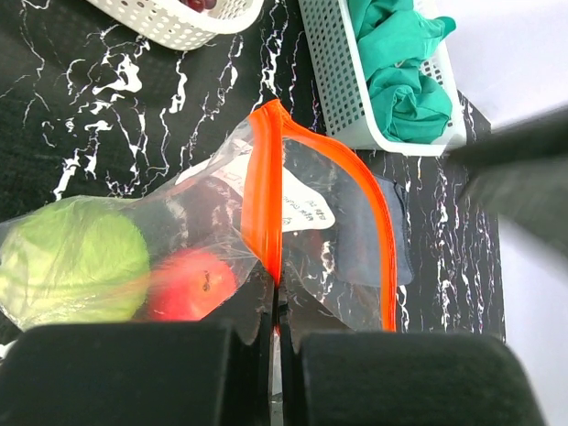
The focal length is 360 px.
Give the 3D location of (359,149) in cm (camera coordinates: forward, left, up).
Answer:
(57.6, -12.2, 10.2)

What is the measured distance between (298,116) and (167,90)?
187mm

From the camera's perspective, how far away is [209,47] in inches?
16.86

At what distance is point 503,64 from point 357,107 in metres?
0.568

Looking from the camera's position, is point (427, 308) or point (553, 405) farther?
point (553, 405)

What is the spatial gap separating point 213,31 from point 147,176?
0.492ft

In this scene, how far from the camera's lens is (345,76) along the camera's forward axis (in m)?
0.458

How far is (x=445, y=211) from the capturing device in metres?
0.723

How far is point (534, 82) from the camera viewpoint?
82.8cm

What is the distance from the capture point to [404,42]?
1.442ft

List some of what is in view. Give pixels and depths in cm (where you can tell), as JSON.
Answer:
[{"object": "red tomato", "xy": [192, 283]}, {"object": "pale green cabbage", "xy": [76, 260], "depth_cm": 24.6}]

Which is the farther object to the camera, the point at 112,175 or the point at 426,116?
the point at 426,116

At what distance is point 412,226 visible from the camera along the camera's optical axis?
632mm

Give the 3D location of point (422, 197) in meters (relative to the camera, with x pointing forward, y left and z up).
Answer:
(0.675, -0.263, 0.029)

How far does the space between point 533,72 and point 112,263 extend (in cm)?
94.6

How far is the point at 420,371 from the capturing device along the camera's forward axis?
0.033 meters

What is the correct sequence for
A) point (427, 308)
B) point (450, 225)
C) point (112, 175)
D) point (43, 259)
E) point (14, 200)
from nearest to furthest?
point (43, 259) → point (14, 200) → point (112, 175) → point (427, 308) → point (450, 225)

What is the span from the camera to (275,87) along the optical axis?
0.485 meters
